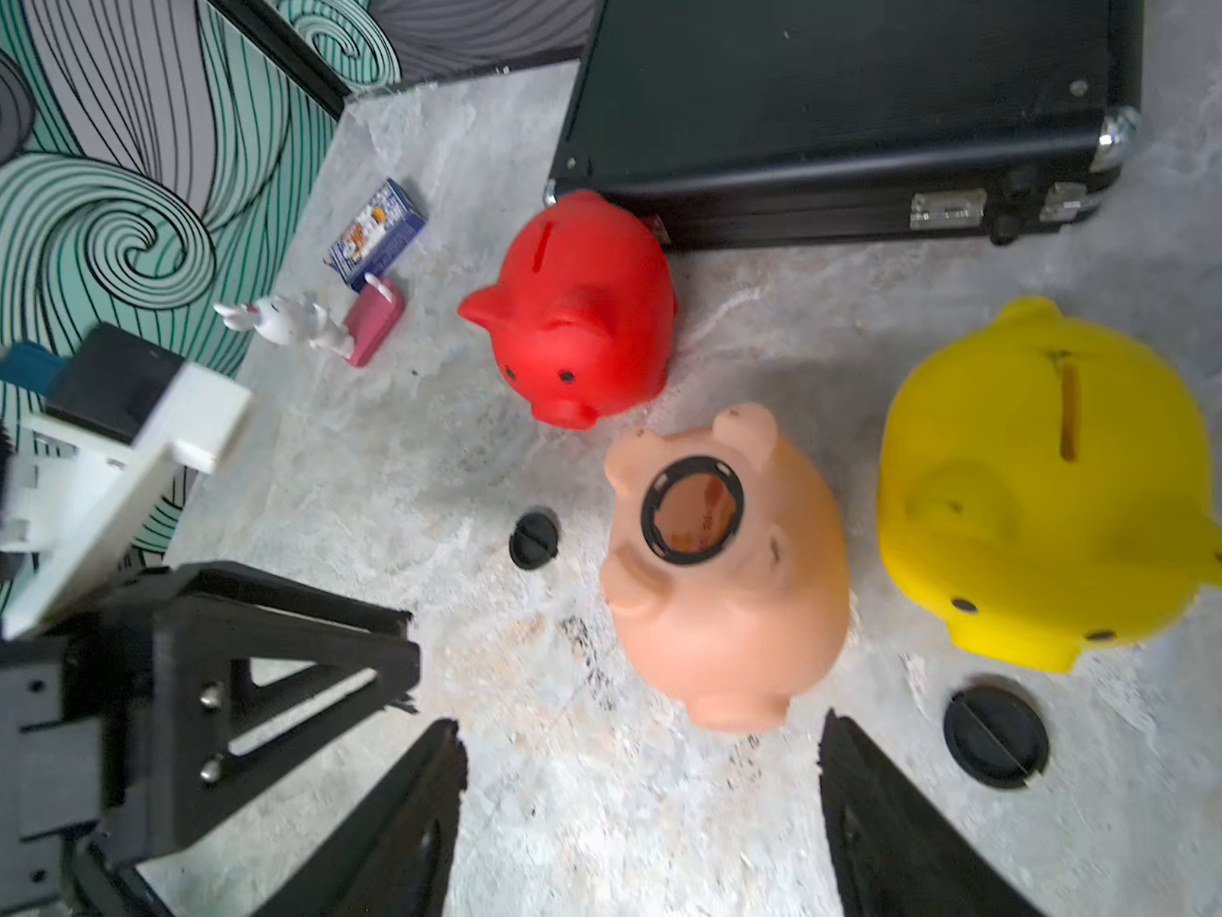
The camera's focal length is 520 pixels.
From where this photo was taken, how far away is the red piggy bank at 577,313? 24.5 cm
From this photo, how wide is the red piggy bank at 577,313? 10.8 cm
